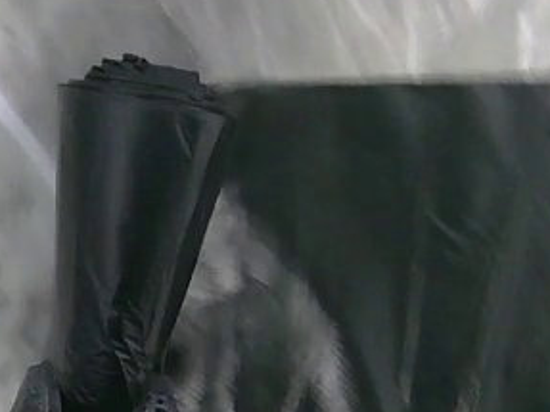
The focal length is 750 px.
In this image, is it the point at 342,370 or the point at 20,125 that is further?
the point at 342,370

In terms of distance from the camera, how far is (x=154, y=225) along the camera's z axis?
0.121 meters

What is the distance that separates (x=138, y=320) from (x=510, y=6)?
0.099 meters

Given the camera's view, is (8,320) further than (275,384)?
No

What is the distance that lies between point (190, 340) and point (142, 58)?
61 mm

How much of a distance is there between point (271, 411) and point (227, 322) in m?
0.025

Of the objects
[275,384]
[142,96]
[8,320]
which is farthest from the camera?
[275,384]

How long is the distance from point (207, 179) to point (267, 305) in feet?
0.147

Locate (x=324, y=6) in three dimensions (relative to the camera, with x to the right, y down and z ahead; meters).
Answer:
(0.009, -0.037, 0.151)

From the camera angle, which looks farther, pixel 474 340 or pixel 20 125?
pixel 474 340

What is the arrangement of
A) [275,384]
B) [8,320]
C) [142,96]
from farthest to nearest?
[275,384] > [8,320] > [142,96]

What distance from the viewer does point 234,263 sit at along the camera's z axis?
0.158 m

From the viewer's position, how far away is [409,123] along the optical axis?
0.163 metres

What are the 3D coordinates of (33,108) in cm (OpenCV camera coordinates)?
(-4.4, -1.8, 13.6)

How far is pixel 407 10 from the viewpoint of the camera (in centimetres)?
15.7

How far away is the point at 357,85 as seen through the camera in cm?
15.8

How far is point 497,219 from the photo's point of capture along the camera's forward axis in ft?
0.578

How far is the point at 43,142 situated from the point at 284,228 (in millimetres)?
53

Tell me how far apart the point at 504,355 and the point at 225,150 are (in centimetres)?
9.5

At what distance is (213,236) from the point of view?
155mm

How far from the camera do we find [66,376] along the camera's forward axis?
12.2cm

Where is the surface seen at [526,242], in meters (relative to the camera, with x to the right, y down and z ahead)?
(0.055, 0.009, 0.180)

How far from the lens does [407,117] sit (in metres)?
0.163
